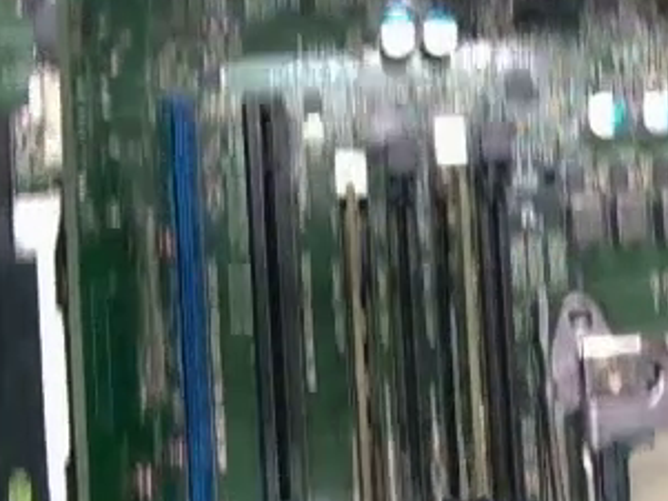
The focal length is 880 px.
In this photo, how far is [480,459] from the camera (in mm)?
194

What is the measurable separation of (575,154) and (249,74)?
0.08m

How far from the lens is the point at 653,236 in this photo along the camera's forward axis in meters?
0.19

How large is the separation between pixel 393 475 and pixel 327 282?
0.04 m

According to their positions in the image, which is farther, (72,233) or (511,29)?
(511,29)

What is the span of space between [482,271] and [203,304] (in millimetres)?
62

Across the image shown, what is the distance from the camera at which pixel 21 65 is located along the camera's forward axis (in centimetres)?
20.2

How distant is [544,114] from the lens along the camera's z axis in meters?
0.20

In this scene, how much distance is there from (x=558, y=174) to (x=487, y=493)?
73 mm

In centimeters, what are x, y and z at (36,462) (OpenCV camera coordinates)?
(-4.1, 3.0, 13.1)

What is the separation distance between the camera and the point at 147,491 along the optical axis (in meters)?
0.16

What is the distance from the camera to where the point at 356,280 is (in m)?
0.19

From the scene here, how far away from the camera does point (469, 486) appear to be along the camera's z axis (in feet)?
0.64

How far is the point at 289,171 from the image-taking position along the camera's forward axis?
196mm

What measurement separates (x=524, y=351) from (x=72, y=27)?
0.12 meters

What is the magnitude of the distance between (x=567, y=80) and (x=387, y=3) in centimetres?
4.5

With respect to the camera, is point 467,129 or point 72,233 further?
point 467,129

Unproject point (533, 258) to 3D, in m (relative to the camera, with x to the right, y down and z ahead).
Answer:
(0.045, 0.002, 0.196)

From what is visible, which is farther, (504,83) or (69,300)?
(504,83)

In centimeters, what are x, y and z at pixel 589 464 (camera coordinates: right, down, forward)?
(5.6, 4.7, 19.1)

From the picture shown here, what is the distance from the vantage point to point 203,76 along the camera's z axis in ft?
0.66
